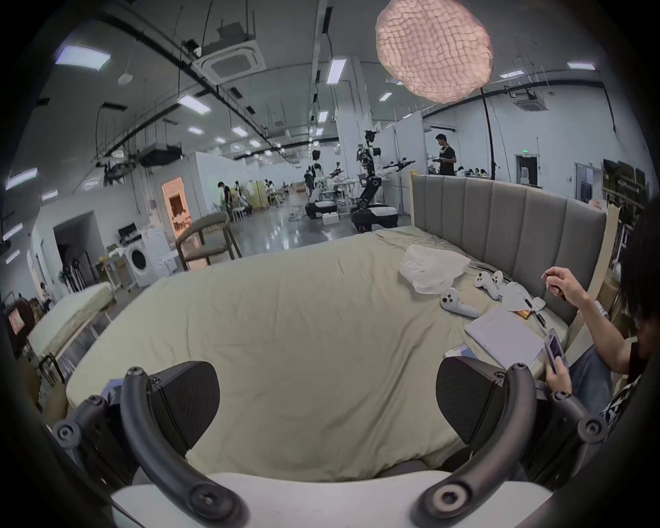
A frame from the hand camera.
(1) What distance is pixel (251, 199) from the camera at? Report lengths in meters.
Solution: 6.91 metres
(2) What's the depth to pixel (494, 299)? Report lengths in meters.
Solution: 0.49 metres
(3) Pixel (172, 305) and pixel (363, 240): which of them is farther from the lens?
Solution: Pixel (363, 240)
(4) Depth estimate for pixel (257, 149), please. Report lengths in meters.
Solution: 6.90 metres
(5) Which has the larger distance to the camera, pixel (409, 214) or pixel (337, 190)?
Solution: Pixel (337, 190)
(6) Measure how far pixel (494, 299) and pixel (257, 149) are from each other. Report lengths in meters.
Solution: 8.85 metres
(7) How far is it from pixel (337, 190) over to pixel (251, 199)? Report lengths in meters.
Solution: 3.90 metres
